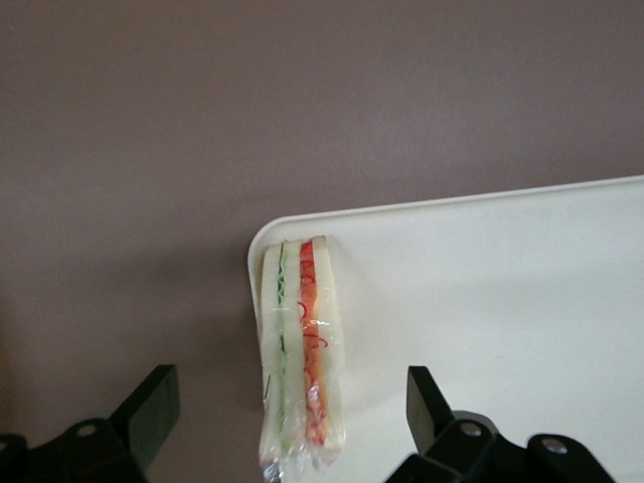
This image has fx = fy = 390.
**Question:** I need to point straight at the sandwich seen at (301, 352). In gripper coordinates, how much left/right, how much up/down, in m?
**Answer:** 0.002 m left, then 0.024 m down

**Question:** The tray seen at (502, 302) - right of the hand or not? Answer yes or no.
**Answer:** yes

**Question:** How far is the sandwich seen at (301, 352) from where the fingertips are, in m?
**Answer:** 0.075 m

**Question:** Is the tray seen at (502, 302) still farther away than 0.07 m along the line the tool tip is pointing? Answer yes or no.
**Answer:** yes

